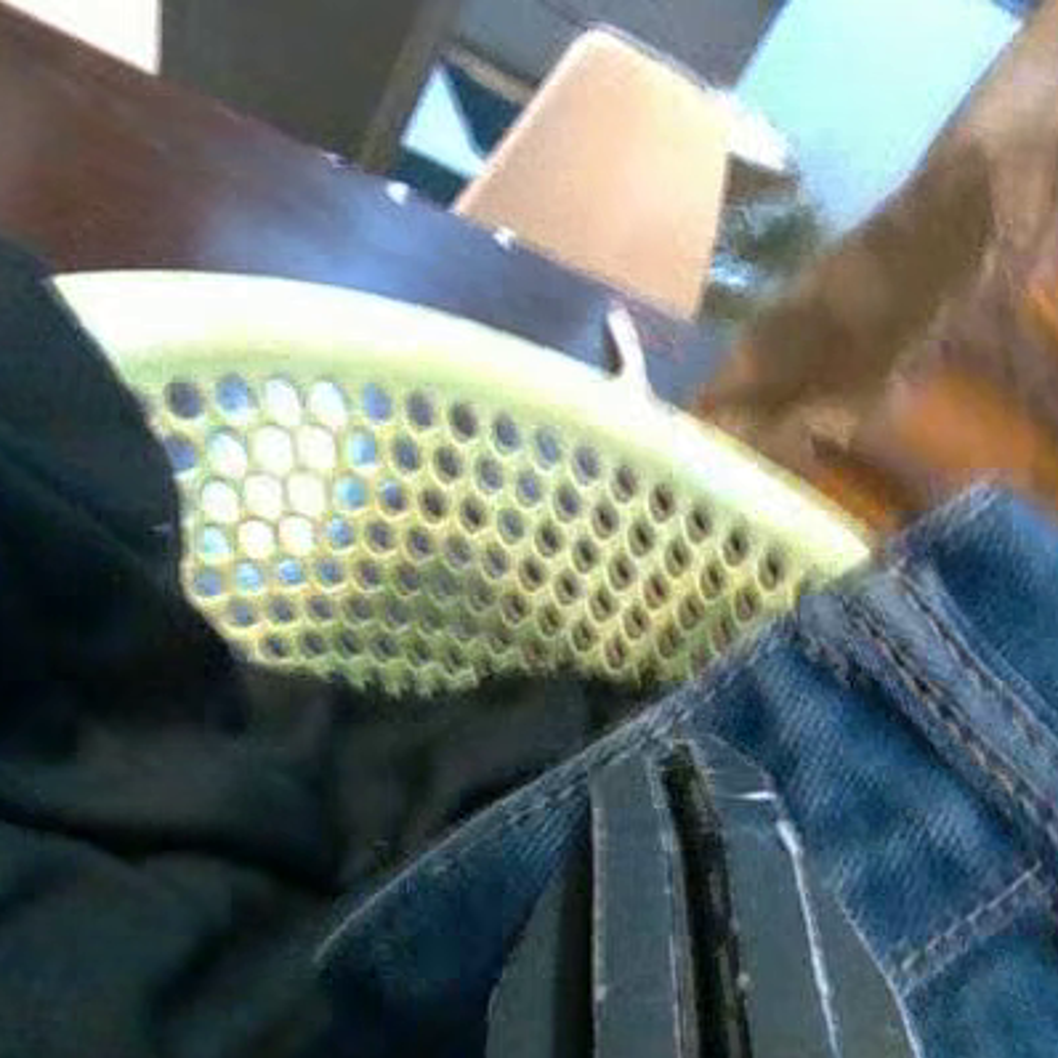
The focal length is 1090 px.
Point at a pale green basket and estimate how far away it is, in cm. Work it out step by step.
Location: (431, 503)
Edges: (398, 691), (484, 327)
Apparent size = √((484 - 398)² + (691 - 327)²) = 374 px
True size ≈ 9.8 cm
Depth = focal length · true size / apparent size = 1090 · 9.8 / 374 = 28.6 cm
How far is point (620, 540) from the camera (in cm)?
30.5
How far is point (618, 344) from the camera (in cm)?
56.1
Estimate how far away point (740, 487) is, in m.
0.300
